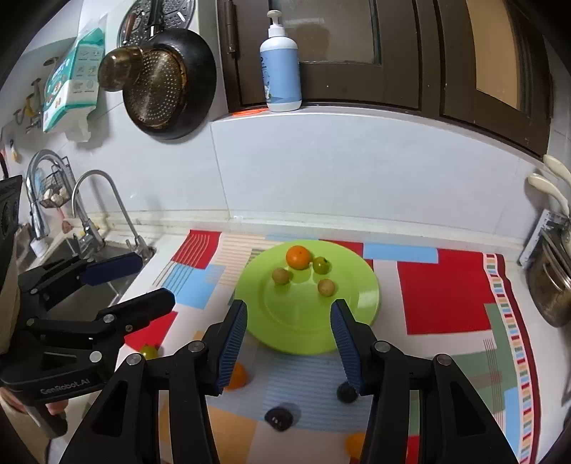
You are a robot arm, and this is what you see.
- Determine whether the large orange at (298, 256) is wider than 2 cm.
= yes
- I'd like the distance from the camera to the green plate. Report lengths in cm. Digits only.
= 30.1
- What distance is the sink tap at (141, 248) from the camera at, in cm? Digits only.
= 43.6
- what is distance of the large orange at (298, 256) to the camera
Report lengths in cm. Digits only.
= 35.4
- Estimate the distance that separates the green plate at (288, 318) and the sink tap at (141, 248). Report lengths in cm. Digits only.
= 38.4
